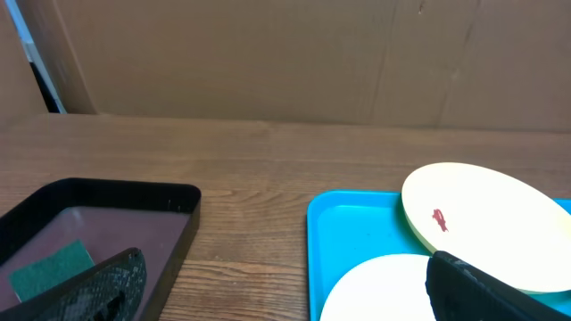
the spot at pixel [554, 299] z-depth:
26.7 cm
the spot at pixel [214, 83] distance to camera:
58.8 cm
distance between the spot at pixel [554, 299] and the spot at pixel [431, 230]:
11.6 cm
farther object (the spot at pixel [84, 111] | the spot at pixel [431, 230]):
the spot at pixel [84, 111]
distance from camera to the spot at pixel [327, 199]:
37.0 cm
measured distance the spot at pixel [302, 185] to the spot at pixel [214, 83]:
30.8 cm
farther object (the spot at pixel [302, 185] | the spot at pixel [11, 232]):
the spot at pixel [302, 185]
